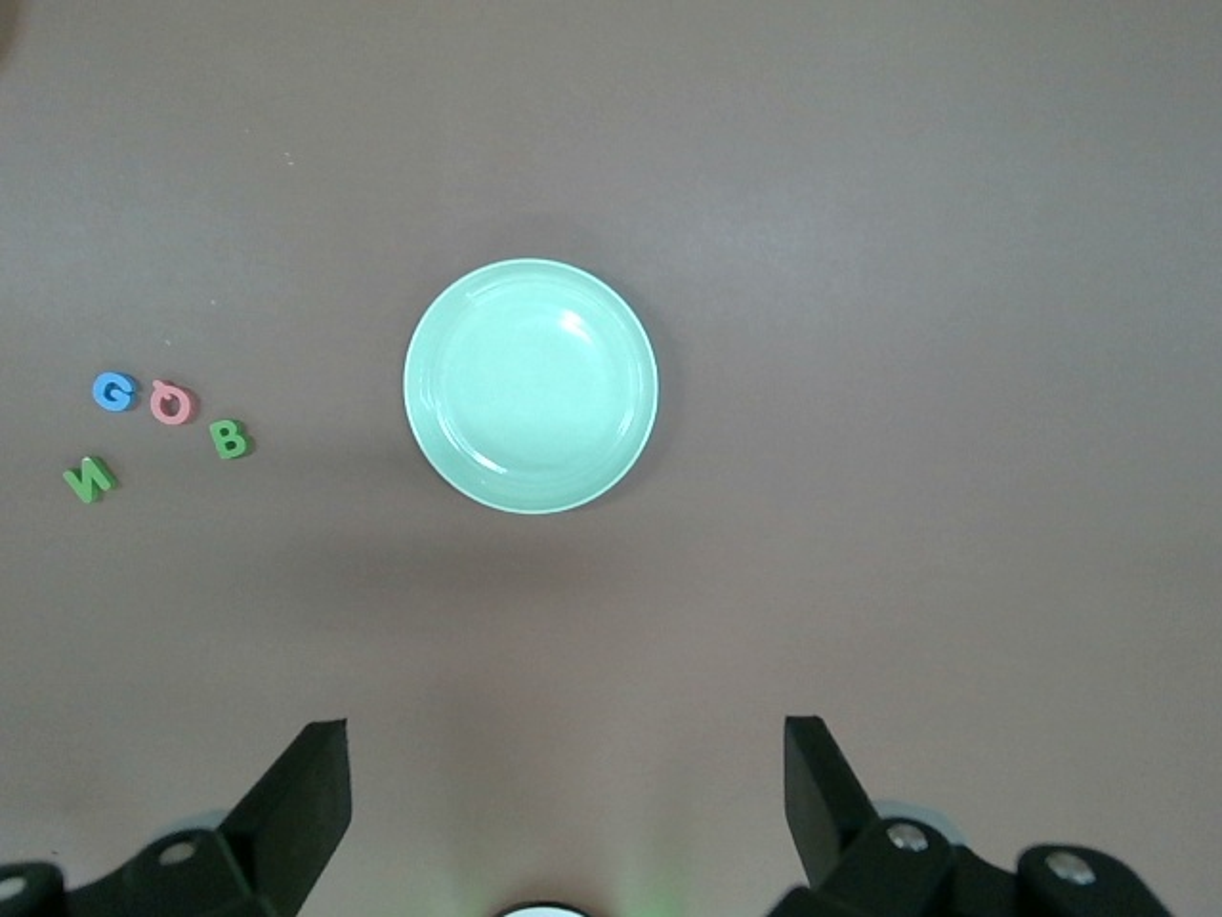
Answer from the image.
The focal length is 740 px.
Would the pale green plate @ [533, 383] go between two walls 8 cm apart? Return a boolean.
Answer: false
